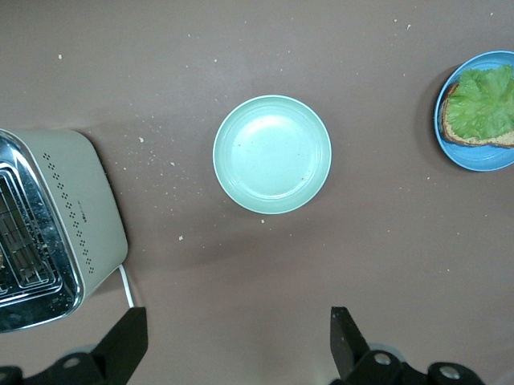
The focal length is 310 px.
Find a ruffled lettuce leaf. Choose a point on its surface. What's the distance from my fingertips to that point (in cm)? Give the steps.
Where the fingertips would meet: at (240, 313), depth ≈ 16.4 cm
Ruffled lettuce leaf: at (480, 104), depth ≈ 51.0 cm
Forward = object depth - fingertip depth = 51.0 - 16.4 = 34.6 cm
Right of the fingertips ≈ 37.6 cm
Down from the fingertips ≈ -21.3 cm
Total distance = sqrt(forward^2 + right^2 + down^2) = sqrt(34.6^2 + 37.6^2 + (-21.3)^2) = 55.4 cm
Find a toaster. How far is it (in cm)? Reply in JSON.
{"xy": [63, 240], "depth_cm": 37.5}
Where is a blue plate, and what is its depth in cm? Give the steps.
Pixel: (271, 152)
Opposite edges: (213, 154), (331, 154)
Size in pixels = 331 - 213 = 118 px
True size ≈ 19.8 cm
Distance = focal length * true size / size in pixels = 310 * 19.8 / 118 = 52.0 cm
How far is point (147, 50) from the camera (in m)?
0.499
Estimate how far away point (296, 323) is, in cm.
61.0
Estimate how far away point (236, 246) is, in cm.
57.2
